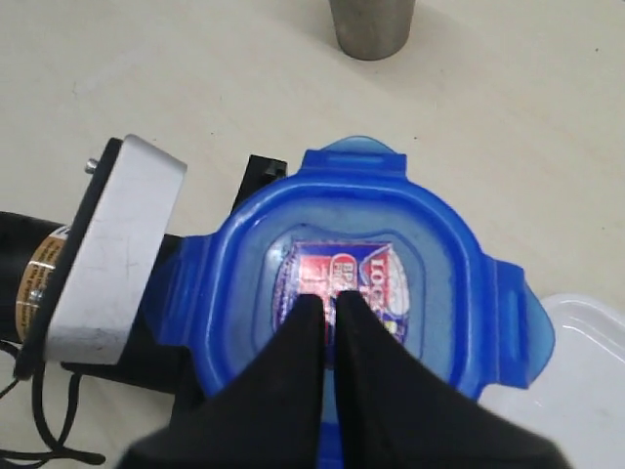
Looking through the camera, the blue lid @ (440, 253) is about 134 mm away.
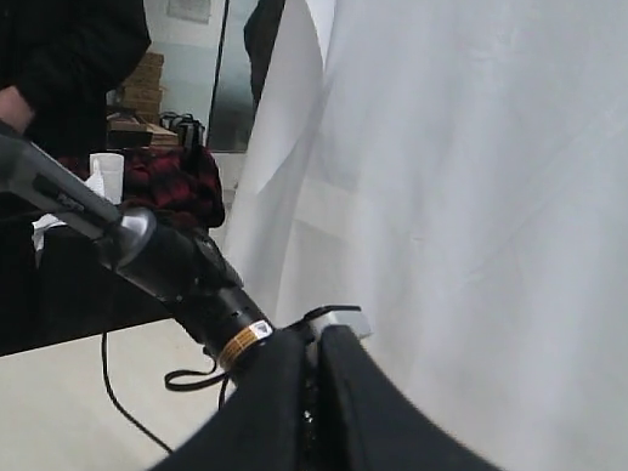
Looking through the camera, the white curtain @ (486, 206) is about 752 mm away.
